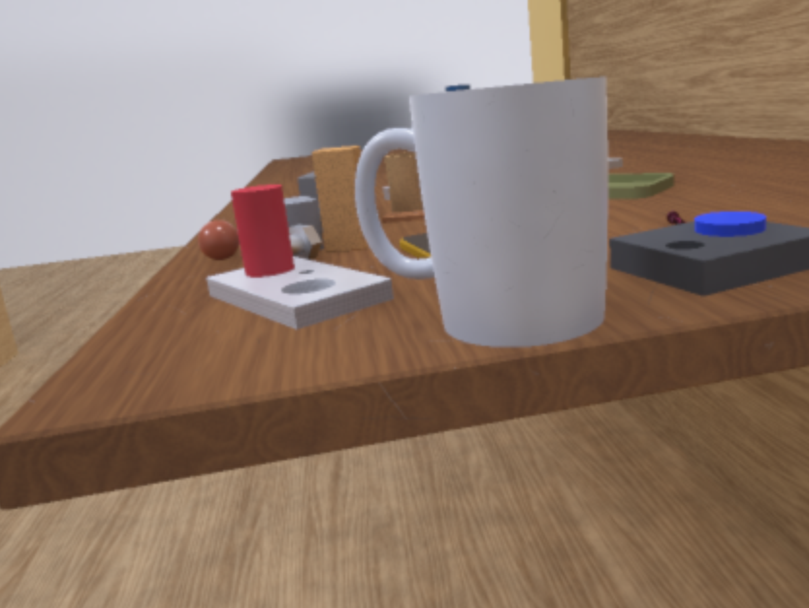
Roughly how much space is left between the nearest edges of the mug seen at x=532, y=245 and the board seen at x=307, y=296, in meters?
0.031 meters
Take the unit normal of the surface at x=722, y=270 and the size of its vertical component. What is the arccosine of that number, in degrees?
90 deg
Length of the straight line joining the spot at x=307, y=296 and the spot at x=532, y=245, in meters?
0.140 meters
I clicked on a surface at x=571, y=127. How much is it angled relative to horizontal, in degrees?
89 deg
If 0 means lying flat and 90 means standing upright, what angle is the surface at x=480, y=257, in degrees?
87 deg
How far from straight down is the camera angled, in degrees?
74 deg
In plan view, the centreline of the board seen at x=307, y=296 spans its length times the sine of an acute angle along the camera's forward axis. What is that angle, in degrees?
53 deg
